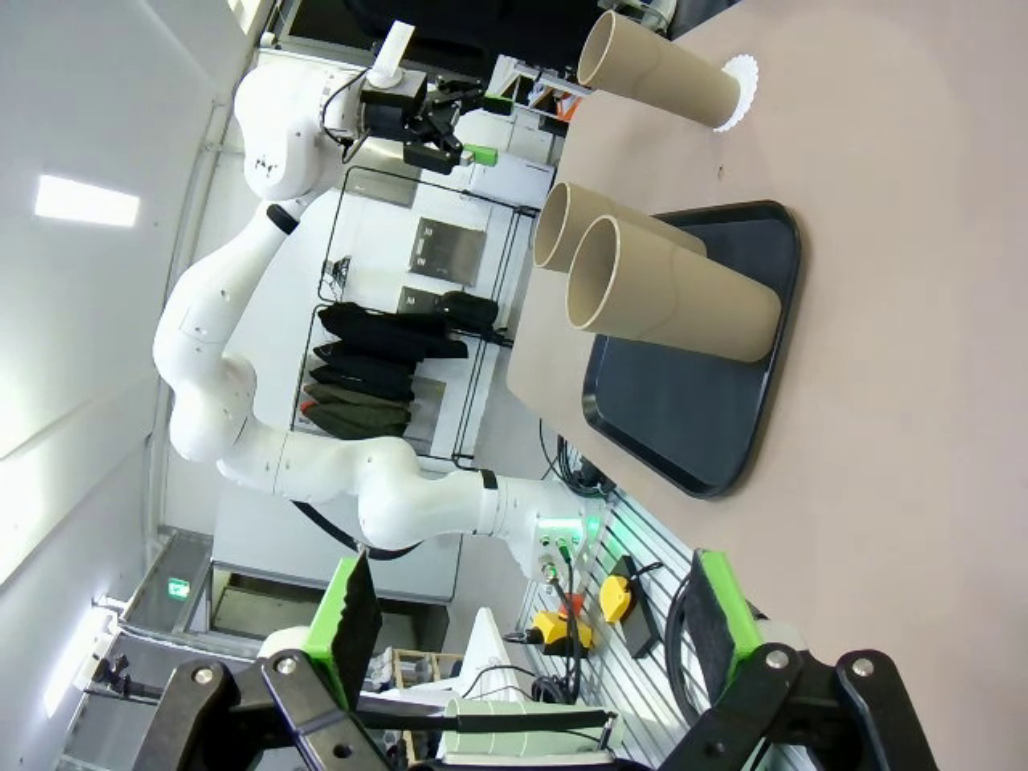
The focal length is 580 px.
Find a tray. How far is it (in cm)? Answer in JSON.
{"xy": [683, 410], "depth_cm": 55.0}
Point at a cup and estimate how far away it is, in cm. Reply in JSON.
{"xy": [644, 288], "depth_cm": 38.4}
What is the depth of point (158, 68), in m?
2.562
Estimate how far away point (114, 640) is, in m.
3.109
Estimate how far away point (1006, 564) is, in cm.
21.6
